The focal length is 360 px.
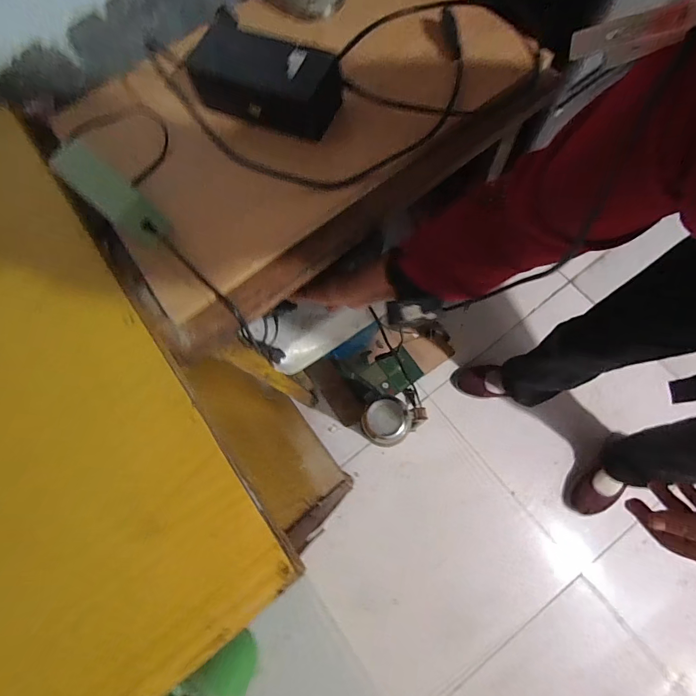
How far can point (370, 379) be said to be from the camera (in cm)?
115.8

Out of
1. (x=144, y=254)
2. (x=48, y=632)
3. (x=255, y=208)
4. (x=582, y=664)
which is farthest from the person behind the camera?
(x=582, y=664)

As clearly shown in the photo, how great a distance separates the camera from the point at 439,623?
100.1 centimetres

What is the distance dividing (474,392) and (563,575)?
543 mm

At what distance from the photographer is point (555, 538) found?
39.51 inches

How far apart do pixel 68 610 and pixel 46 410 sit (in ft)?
0.570

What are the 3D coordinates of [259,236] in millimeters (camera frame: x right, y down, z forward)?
(-106, -133, 428)

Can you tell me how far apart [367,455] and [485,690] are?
662mm

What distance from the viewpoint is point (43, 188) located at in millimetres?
409

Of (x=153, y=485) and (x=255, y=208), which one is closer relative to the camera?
(x=153, y=485)

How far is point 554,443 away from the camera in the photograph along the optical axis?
1.054 metres

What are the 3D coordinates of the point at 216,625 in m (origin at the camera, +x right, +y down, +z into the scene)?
(-0.104, 0.220, 0.283)

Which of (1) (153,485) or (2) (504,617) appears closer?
(1) (153,485)

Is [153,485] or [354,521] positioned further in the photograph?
[354,521]

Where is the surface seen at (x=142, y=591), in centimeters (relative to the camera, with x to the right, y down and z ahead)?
(-16.9, 20.0, 29.5)

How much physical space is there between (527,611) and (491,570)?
0.433 feet

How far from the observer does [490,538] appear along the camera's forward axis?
3.374 feet

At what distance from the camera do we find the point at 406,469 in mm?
1091

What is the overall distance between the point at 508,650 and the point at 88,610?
43.46 inches

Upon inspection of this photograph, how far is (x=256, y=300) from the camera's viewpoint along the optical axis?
0.411 m

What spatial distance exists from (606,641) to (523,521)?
332 mm

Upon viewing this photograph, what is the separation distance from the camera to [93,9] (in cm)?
46.4

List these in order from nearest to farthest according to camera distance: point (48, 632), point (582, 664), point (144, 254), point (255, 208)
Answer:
1. point (48, 632)
2. point (144, 254)
3. point (255, 208)
4. point (582, 664)
